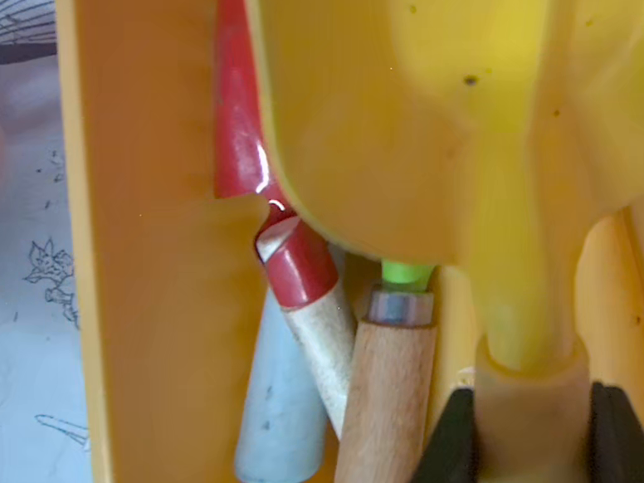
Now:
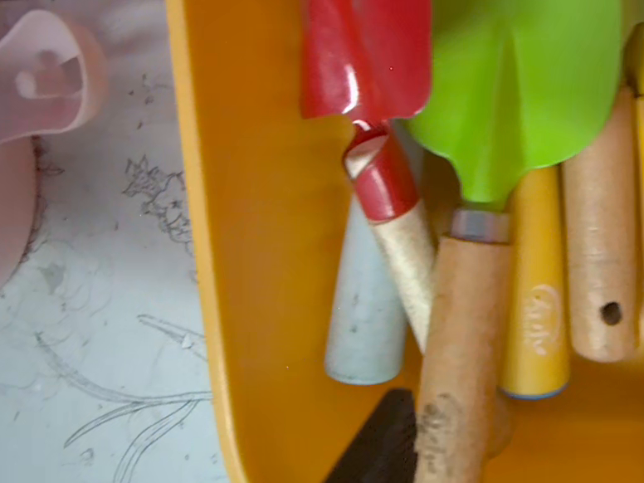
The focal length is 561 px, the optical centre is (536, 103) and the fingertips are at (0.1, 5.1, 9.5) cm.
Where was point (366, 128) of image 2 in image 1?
[281, 208]
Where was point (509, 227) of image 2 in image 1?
[433, 309]
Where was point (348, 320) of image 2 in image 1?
[261, 416]
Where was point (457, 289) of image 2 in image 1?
[373, 378]
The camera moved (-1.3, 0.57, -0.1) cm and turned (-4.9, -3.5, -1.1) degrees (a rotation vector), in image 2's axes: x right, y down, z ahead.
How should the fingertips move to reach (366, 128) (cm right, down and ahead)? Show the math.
Match in image 1: (281, 208)
Lens distortion: small
With the camera's turn undone = (281, 208) rotated by (4.9, 3.5, 1.1) degrees = (323, 153)
Shift in x = 323 − 366 = -43 px
Pixels from centre = 323 − 536 = -213 px
Depth = (focal length × move right − pixels from centre × move ahead) ÷ shift = (561 × (-1.3) − (-213) × (-0.1)) ÷ (-43) = (-729.3 − 21.3) ÷ (-43) = -750.6 ÷ (-43) = 17.5 cm
Right of the camera = (x − centre x) × depth ÷ focal length = (366 − 536) × 17.5 ÷ 561 = -5.3 cm
Down from the camera = (y − centre y) × depth ÷ focal length = (128 − 103) × 17.5 ÷ 561 = 0.8 cm
From the fingertips = (right, down, depth) − fingertips = (-5.3, 0.8, 17.5) − (0.1, 5.1, 9.5) = (-5.4, -4.3, 8.0) cm
Is that point where the fingertips would close? no
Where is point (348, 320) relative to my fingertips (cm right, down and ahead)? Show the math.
Match in image 1: (261, 416)
Lens distortion: small
With the camera's turn undone = (261, 416) rotated by (4.9, 3.5, 1.1) degrees = (307, 344)
Shift in x = 307 − 348 = -41 px
Pixels from centre = 307 − 536 = -229 px
Depth = (focal length × move right − pixels from centre × move ahead) ÷ shift = (561 × (-1.3) − (-229) × (-0.1)) ÷ (-41) = (-729.3 − 22.9) ÷ (-41) = -752.2 ÷ (-41) = 18.3 cm
Right of the camera ≈ -6.1 cm
Down from the camera ≈ 6.6 cm
From the fingertips = (right, down, depth) − fingertips = (-6.1, 6.6, 18.3) − (0.1, 5.1, 9.5) = (-6.2, 1.5, 8.8) cm
Is that point where the fingertips would close? no
